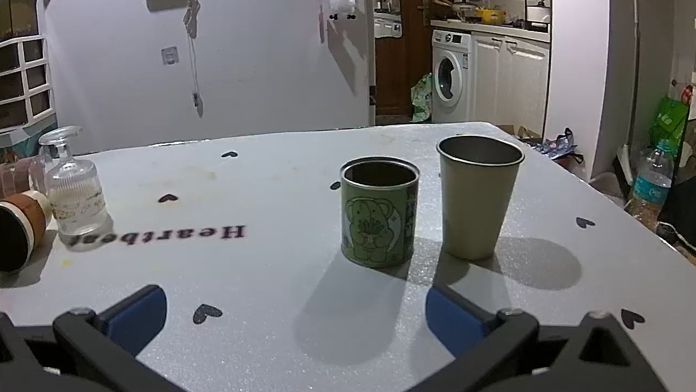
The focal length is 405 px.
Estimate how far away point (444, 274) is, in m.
0.34
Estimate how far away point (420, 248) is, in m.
0.38
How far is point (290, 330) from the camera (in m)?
0.29
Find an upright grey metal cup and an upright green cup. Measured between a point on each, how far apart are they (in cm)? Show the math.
Upright grey metal cup: pixel (478, 196), depth: about 32.2 cm
Upright green cup: pixel (378, 210), depth: about 33.9 cm
Difference across the image: about 8.7 cm
Depth difference = 33.9 - 32.2 = 1.7 cm
Straight-line distance = sqrt(difference across the image^2 + depth difference^2) = sqrt(8.7^2 + 1.7^2) = 8.9 cm
